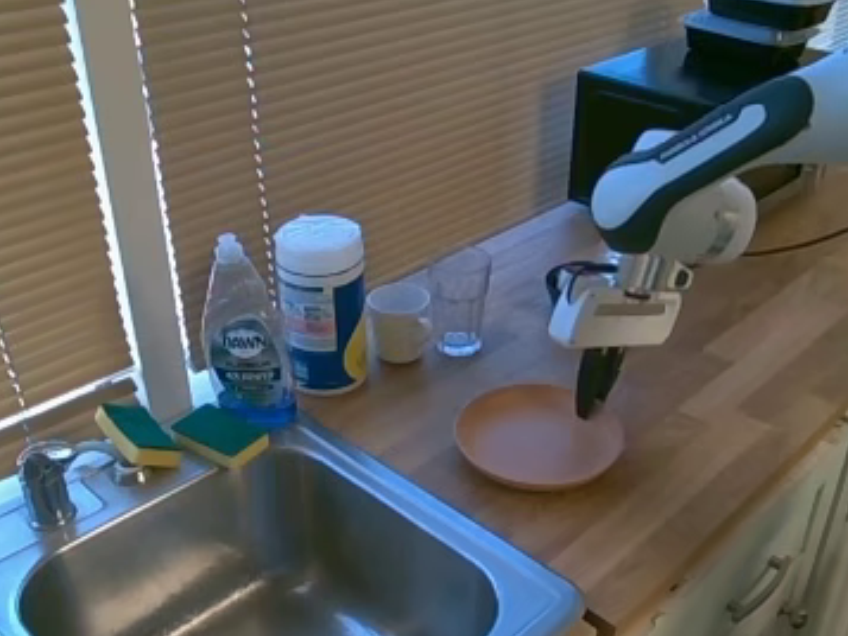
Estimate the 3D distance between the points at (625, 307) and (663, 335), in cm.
9.8
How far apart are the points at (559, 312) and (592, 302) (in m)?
0.04
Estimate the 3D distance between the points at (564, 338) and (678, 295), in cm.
18.2
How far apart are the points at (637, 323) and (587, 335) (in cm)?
8.9
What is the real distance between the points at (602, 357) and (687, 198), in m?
0.27
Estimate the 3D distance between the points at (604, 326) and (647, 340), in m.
0.10
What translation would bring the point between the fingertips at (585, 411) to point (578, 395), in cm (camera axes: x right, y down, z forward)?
-1.1, -2.1, -1.4
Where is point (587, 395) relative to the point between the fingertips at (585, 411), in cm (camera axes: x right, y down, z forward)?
-0.2, -2.2, -2.7
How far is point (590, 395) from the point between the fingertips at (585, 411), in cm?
3.6
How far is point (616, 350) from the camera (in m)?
1.13
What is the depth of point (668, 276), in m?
1.08
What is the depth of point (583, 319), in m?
1.05
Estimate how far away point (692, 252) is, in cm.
97.0
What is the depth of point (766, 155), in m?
0.83
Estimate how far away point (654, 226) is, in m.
0.92
